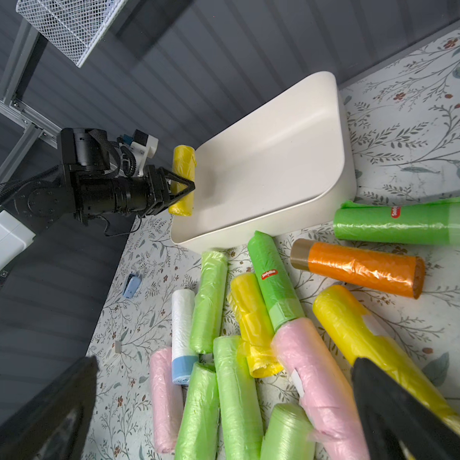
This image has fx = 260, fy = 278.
Q1. If a person described the orange roll at pixel column 392, row 273 as being to the left of the yellow roll at pixel column 244, row 298 here, did they get it right?
A1. no

Q2. Seen by the camera, which item is not farther right, the yellow roll at pixel column 244, row 298 or the orange roll at pixel column 392, row 273?
A2. the yellow roll

